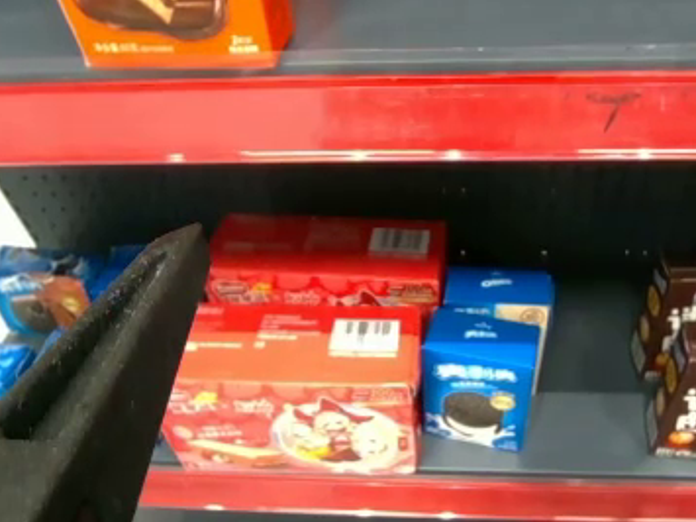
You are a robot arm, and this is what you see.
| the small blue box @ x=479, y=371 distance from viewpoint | 20.7 in |
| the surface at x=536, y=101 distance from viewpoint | 11.8 in |
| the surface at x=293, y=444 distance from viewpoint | 22.1 in |
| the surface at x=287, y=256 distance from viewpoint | 23.5 in |
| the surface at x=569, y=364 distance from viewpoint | 25.3 in |
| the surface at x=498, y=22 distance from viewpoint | 13.0 in |
